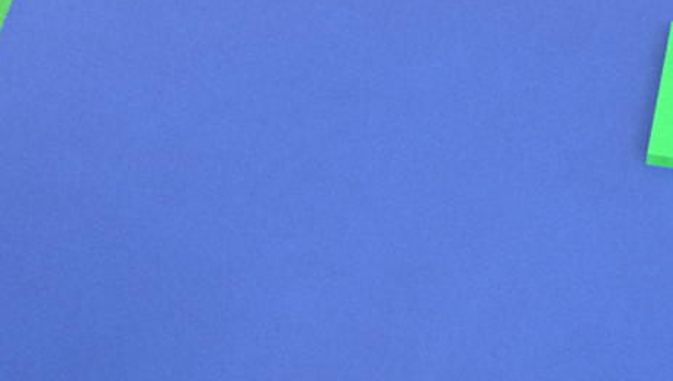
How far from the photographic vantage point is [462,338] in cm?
17.7

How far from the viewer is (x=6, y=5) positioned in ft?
7.041

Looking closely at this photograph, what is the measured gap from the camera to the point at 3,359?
195 millimetres

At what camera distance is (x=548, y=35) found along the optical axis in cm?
26.1

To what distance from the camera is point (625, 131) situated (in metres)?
0.219

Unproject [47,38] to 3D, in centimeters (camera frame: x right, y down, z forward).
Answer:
(-10.8, -5.8, 30.6)

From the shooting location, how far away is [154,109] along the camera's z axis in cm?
26.2

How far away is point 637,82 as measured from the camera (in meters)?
0.235

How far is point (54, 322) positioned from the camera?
0.201m

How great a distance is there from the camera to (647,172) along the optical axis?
206mm
